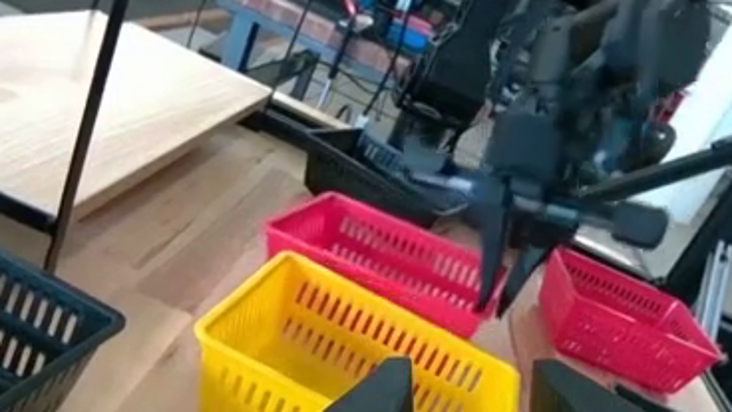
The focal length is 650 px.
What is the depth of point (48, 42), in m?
0.521
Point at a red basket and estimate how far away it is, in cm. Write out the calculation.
Location: (625, 329)
Endpoints: (542, 290), (708, 365)
Size in the image = √((708 − 542)² + (365 − 290)²) = 182 px
True size ≈ 15.6 cm
Depth = focal length × true size ÷ size in the image = 650 × 15.6 ÷ 182 = 55.7 cm
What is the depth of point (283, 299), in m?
0.375
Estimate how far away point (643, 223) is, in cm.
43.1
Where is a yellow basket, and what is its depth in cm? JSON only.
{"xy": [303, 331], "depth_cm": 38.2}
